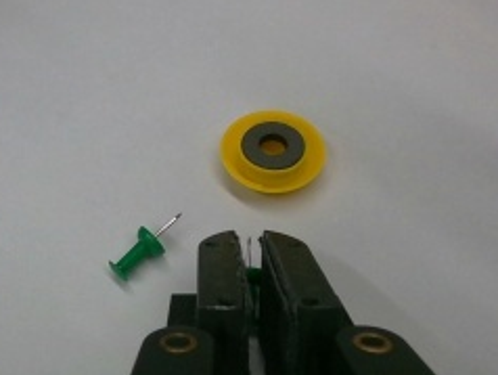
Input: To group a napkin with the green pushpin, which side of the photo, right or left, should it be placed on?
Output: Left
Input: Which side edge of the image is the yellow disc not nearer to than the green pushpin, left or right?
Output: Left
